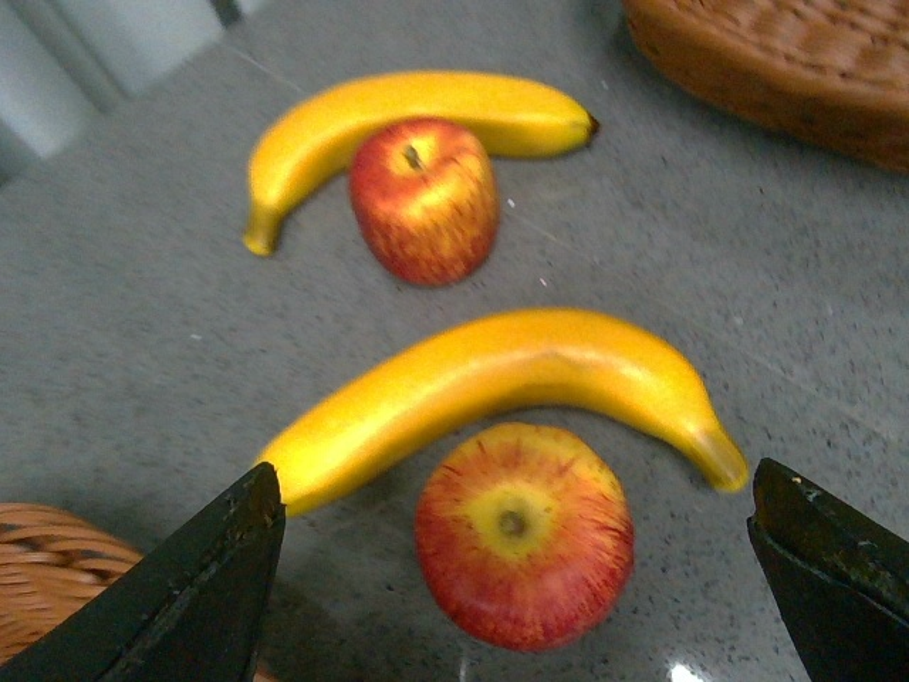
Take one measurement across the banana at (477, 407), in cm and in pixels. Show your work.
True size ≈ 15.8 cm
Edges: (299, 417), (707, 395)
Size in pixels = √((707 - 299)² + (417 - 395)²) = 409 px
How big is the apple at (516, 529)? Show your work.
True size ≈ 6.6 cm
Edges: (445, 458), (604, 617)
Size in pixels = √((604 - 445)² + (617 - 458)²) = 225 px
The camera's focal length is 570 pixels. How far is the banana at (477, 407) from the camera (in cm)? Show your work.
Depth = focal length · true size / size in pixels = 570 · 15.8 / 409 = 22.0 cm
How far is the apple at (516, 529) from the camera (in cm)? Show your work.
Depth = focal length · true size / size in pixels = 570 · 6.6 / 225 = 16.7 cm
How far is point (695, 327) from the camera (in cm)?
25.7
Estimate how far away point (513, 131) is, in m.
0.294
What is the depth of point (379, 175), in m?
0.243
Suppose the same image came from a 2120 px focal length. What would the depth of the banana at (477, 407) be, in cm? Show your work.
Depth = focal length · true size / size in pixels = 2120 · 15.8 / 409 = 81.9 cm
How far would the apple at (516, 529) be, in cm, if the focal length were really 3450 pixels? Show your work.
Depth = focal length · true size / size in pixels = 3450 · 6.6 / 225 = 101.2 cm
